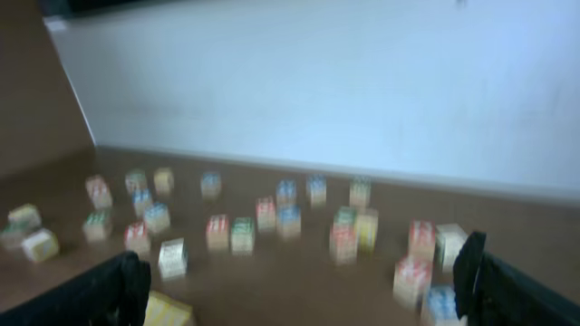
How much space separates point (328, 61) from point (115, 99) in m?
0.67

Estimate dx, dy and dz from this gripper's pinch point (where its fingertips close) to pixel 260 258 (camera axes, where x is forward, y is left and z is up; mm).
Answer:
(326, 38, -103)

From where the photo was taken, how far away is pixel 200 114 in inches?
30.09

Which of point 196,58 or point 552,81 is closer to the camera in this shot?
point 552,81

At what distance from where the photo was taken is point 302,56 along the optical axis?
599mm

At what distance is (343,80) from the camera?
1.914 ft

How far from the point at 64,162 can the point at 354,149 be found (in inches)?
32.37

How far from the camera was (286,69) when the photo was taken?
0.62m

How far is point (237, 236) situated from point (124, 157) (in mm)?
601

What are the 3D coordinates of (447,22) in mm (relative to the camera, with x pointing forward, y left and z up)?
(480, -263, 231)

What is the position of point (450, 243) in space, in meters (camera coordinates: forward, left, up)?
(0.376, -0.211, -0.104)

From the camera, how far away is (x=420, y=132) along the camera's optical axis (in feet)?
1.84

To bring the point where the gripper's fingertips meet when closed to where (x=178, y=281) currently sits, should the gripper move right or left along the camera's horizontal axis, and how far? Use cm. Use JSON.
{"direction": "left", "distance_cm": 14.5}

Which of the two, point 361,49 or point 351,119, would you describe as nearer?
point 361,49

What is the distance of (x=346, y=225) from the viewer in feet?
1.42

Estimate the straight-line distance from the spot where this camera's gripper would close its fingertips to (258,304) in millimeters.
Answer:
285

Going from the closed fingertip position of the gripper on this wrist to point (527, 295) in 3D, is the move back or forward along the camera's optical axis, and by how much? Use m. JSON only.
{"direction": "back", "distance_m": 0.029}

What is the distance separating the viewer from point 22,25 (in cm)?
80.7

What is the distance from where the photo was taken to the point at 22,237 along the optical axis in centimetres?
48.0

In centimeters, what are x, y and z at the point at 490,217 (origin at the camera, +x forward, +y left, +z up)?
(47.1, -32.9, -9.0)

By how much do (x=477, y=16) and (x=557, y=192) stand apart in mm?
334

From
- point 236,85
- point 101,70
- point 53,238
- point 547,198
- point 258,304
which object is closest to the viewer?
point 258,304

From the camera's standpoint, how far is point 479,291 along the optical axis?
0.08 metres

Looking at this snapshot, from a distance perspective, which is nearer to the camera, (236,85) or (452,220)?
(452,220)

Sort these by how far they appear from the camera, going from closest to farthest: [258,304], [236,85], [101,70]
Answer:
[258,304], [236,85], [101,70]

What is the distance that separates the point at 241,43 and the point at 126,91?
16.50 inches

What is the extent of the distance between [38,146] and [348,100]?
0.89m
